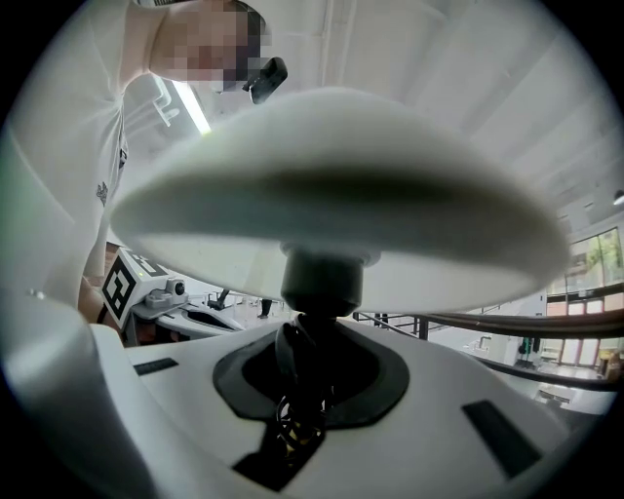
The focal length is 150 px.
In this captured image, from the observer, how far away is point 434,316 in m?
0.75

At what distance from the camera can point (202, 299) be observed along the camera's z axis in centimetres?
321.4
